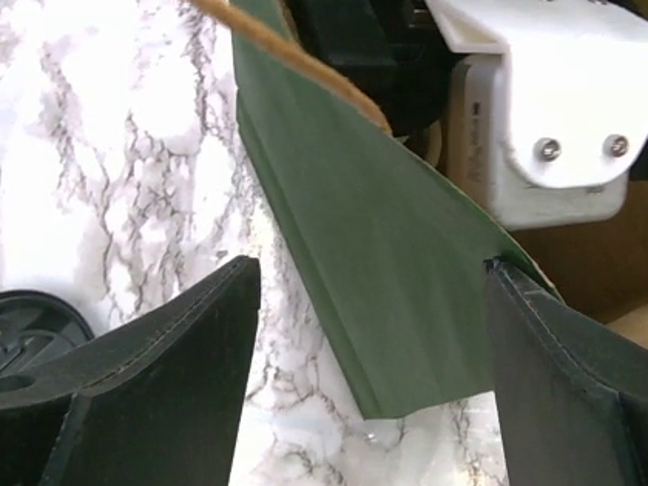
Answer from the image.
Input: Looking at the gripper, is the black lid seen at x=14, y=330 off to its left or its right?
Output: Left
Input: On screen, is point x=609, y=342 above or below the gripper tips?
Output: Below
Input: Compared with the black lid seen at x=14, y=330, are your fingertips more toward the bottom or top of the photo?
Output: Top
